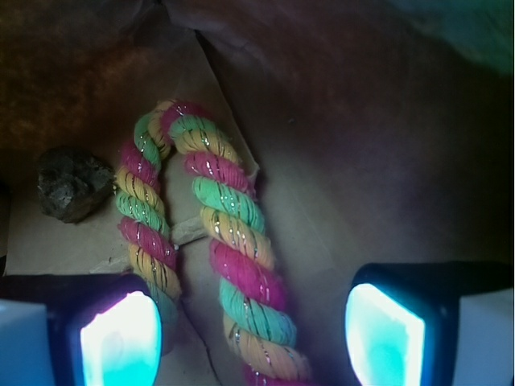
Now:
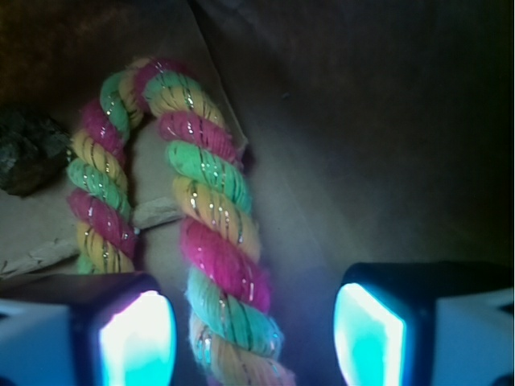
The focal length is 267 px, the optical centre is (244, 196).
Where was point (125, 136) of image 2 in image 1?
[157, 167]
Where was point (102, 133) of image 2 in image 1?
[139, 168]
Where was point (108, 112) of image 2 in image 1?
[142, 150]
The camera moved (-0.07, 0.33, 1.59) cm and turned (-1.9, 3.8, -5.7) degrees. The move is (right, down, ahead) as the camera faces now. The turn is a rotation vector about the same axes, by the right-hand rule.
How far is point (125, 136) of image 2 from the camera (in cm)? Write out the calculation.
Match in image 1: (157, 167)
Lens distortion: small
Corrected for the turn = (157, 167) rotated by (1.9, -3.8, 5.7) degrees = (140, 148)
Shift in x = 140 - 125 = 15 px
Pixels from centre = 140 - 244 = -104 px
Depth = (focal length · move right - pixels from centre · move ahead) / shift = (267 · (-0.07) - (-104) · 1.59) / 15 = (-18.69 - (-165.36)) / 15 = 146.67 / 15 = 9.8 cm
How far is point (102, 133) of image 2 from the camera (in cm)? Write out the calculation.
Match in image 1: (139, 168)
Lens distortion: small
Corrected for the turn = (139, 168) rotated by (1.9, -3.8, 5.7) degrees = (121, 147)
Shift in x = 121 - 102 = 19 px
Pixels from centre = 121 - 244 = -123 px
Depth = (focal length · move right - pixels from centre · move ahead) / shift = (267 · (-0.07) - (-123) · 1.59) / 19 = (-18.69 - (-195.57)) / 19 = 176.88 / 19 = 9.3 cm
